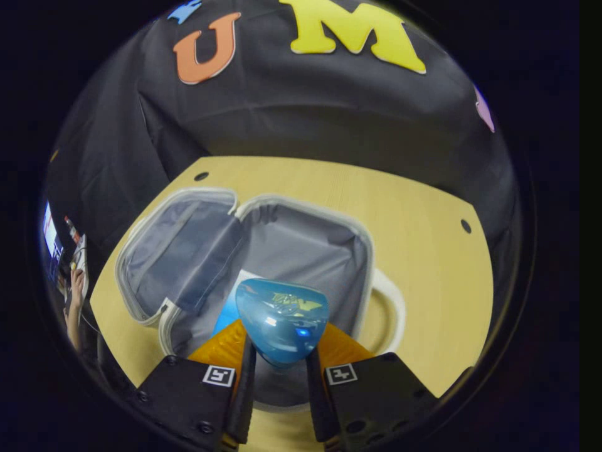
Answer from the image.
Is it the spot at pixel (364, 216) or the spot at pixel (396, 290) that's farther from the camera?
The spot at pixel (364, 216).
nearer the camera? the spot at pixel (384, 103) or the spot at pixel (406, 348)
The spot at pixel (406, 348).
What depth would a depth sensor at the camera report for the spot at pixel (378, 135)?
50.7 centimetres.
